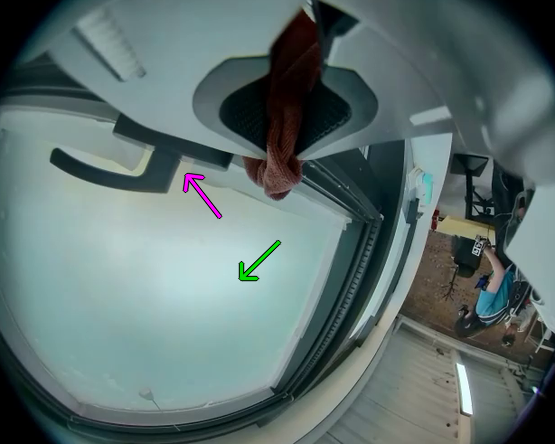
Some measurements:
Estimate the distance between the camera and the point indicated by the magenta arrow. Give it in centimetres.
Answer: 13.4 cm
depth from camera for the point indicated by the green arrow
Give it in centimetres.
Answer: 20.4 cm
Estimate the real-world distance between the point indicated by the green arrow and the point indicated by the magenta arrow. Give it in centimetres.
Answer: 16.3 cm
